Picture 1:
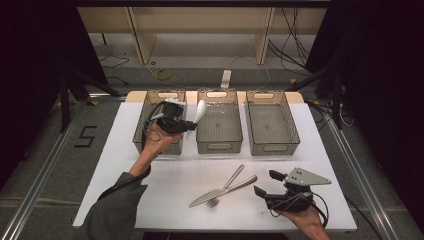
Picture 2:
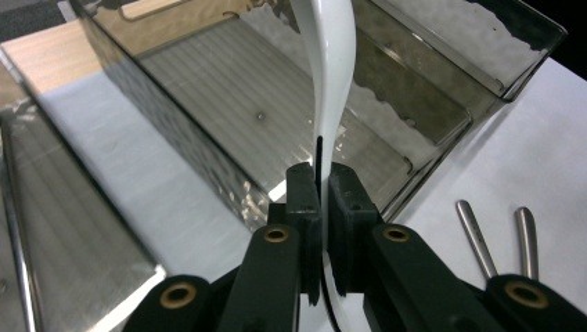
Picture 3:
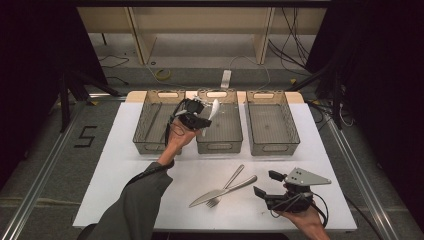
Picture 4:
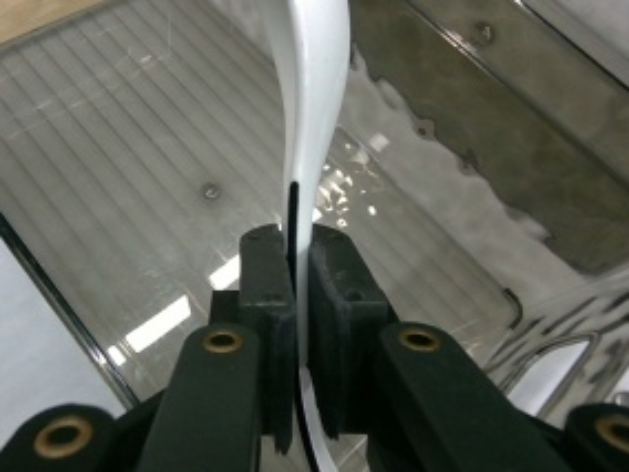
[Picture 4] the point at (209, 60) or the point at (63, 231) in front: the point at (63, 231)
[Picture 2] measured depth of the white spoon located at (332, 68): 3.2 in
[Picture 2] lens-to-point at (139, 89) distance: 8.3 in
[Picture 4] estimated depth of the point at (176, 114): 8.6 in
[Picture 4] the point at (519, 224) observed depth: 7.7 in
